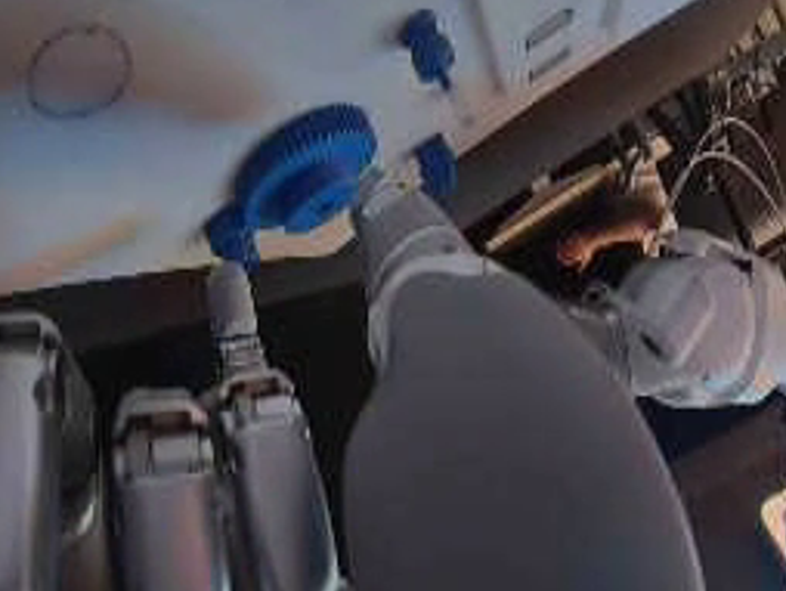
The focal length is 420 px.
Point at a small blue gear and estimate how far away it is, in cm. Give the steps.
Position in the image: (298, 177)
Edge pixels: (207, 233), (372, 130)
Size in the image = √((372 - 207)² + (233 - 130)²) = 195 px
Actual size ≈ 7.6 cm
Distance from the camera = focal length · actual size / size in the image = 420 · 7.6 / 195 = 16.4 cm
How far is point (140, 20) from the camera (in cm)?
7.0
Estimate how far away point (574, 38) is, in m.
0.16
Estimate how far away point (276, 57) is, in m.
0.10
